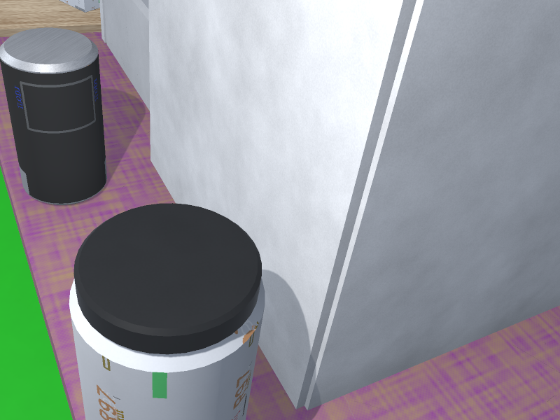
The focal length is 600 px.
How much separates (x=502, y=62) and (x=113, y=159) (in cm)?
37.2

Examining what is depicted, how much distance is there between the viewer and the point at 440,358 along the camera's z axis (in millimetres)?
406

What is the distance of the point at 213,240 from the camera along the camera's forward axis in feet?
0.862

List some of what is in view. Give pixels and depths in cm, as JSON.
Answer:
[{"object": "jar", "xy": [166, 316], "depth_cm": 22.8}, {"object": "can", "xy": [56, 113], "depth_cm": 41.9}]

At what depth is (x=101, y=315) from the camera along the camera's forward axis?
0.226 m

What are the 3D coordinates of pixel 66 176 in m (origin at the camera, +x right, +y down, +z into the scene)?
(-0.162, -0.026, 0.454)

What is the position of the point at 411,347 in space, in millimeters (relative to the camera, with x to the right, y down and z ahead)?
(83, 87, 377)

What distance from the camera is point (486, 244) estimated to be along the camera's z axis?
0.338 meters

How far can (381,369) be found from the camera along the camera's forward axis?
37.7 centimetres

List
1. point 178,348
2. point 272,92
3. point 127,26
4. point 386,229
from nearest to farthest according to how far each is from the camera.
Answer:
point 178,348, point 386,229, point 272,92, point 127,26

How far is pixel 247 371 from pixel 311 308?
0.058 metres

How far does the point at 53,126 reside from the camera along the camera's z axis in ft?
1.392

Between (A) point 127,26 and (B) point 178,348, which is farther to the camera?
(A) point 127,26

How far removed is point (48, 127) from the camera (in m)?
0.424

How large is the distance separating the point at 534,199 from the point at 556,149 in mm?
35

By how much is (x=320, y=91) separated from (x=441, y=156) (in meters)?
0.061

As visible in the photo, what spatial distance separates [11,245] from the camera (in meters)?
1.441

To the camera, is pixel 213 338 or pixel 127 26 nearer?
pixel 213 338
